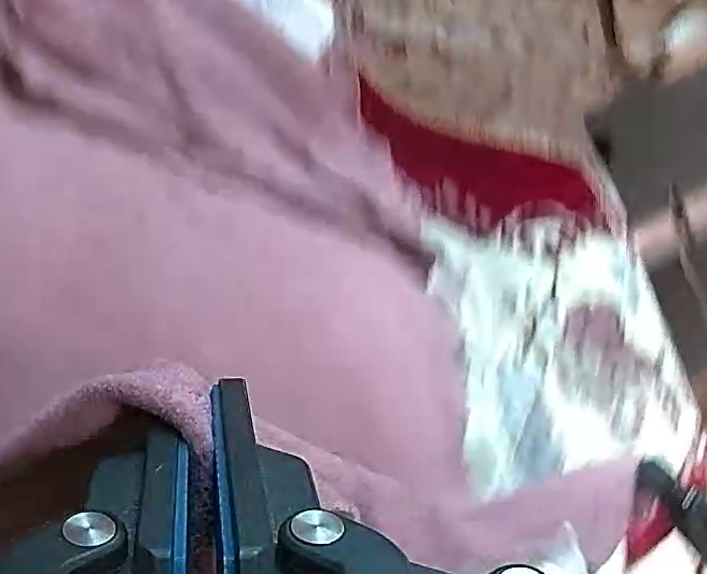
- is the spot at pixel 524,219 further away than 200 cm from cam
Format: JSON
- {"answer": false}
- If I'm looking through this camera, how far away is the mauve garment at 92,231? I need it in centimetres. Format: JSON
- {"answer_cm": 25.5}
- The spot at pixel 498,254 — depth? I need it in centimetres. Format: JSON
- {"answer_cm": 75.0}
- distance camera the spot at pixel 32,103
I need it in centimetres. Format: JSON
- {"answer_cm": 24.8}
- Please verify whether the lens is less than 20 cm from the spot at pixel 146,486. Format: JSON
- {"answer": true}
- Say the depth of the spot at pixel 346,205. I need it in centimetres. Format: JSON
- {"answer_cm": 46.4}
